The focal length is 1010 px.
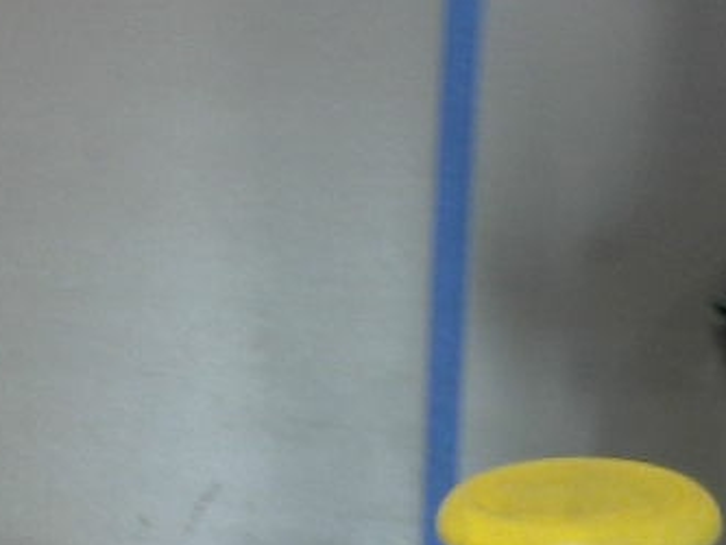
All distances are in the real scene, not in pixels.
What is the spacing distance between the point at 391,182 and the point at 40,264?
102 millimetres

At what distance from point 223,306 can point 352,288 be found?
0.120 ft

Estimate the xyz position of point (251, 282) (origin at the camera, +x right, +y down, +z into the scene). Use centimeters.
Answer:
(-3.1, 0.3, 28.9)

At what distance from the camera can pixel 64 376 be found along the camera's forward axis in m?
0.30

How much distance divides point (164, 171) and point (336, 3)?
0.07 meters

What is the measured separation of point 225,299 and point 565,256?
96 millimetres

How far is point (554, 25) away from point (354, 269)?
0.279 ft

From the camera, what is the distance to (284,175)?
0.28 meters

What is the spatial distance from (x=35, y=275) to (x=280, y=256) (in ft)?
0.23

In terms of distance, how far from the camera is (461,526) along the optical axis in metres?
0.14

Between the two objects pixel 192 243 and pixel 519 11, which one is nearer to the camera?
pixel 519 11

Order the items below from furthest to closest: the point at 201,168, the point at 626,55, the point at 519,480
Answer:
the point at 201,168 > the point at 626,55 > the point at 519,480

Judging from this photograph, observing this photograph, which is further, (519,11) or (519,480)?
(519,11)

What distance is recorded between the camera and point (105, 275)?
0.30 metres

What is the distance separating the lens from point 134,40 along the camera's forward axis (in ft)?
0.94

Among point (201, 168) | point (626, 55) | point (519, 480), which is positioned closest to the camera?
point (519, 480)

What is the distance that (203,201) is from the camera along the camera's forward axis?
289mm

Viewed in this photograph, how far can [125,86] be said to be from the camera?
0.29 metres

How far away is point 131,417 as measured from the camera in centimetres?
29.9

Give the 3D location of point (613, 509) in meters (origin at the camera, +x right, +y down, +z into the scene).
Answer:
(0.034, 0.032, 0.134)

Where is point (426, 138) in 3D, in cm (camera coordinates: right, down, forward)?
(1.7, -3.6, 27.7)

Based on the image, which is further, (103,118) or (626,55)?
(103,118)

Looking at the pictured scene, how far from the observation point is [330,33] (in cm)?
27.8
